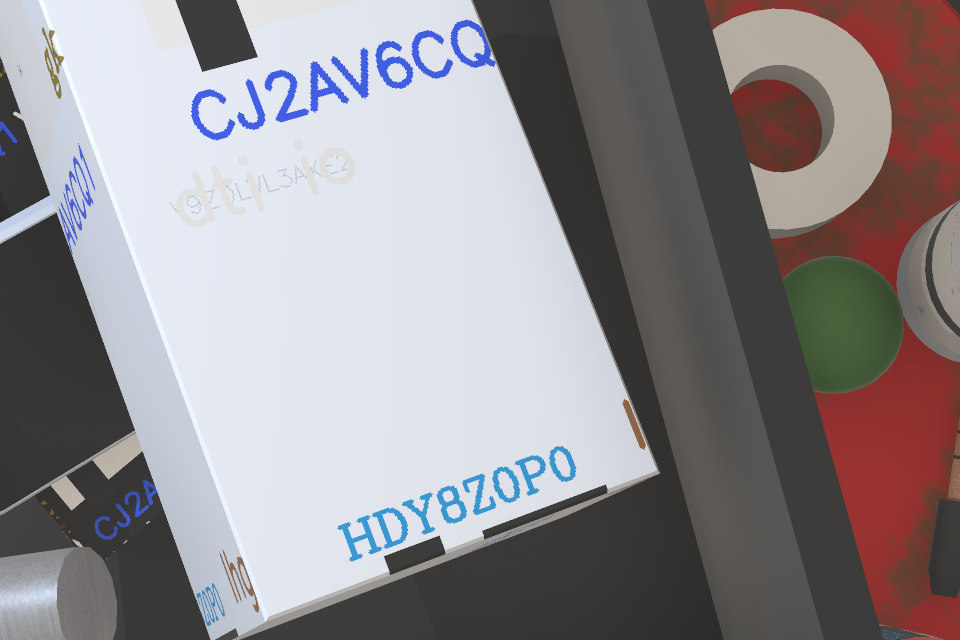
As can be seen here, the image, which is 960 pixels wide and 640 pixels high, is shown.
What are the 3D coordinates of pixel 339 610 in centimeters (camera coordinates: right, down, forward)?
(-4.1, 8.5, 57.2)

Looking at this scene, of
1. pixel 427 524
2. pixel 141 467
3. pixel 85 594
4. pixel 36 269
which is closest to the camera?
pixel 427 524

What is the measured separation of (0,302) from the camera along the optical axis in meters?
0.485

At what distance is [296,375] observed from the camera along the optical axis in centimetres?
42.1

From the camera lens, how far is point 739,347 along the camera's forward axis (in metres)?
0.418

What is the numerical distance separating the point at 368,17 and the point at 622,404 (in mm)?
105

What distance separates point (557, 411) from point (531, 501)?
2.1cm

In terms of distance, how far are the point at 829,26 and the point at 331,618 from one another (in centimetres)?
22.7

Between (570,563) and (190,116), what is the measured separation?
207 mm

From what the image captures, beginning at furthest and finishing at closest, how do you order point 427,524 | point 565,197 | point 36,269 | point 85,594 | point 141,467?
point 565,197 → point 141,467 → point 36,269 → point 85,594 → point 427,524

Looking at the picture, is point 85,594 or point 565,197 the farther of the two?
point 565,197

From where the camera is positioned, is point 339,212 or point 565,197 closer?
point 339,212

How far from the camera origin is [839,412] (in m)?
0.584

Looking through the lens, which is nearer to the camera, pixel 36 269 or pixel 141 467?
pixel 36 269

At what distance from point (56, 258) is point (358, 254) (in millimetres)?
98

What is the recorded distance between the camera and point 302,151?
434 mm

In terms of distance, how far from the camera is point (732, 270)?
416 millimetres

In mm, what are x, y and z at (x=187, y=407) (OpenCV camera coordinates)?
(-62, 18, 413)

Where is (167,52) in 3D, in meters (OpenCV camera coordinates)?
(-0.069, -0.059, 0.431)

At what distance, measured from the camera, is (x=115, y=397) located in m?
0.512

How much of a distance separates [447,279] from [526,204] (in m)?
0.027

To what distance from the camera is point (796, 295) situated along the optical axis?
1.815 feet

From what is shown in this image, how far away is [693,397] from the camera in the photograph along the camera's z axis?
1.660 feet
